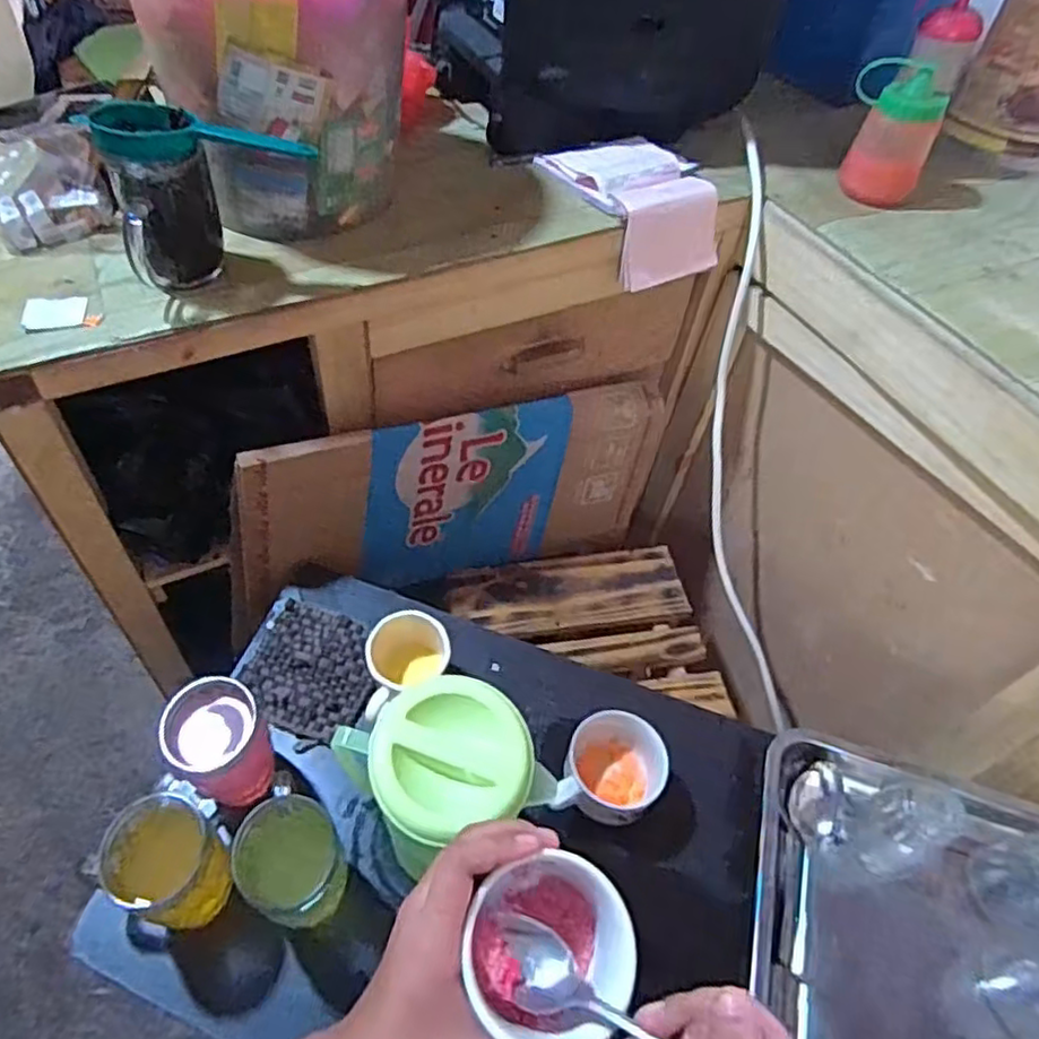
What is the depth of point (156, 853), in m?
0.522
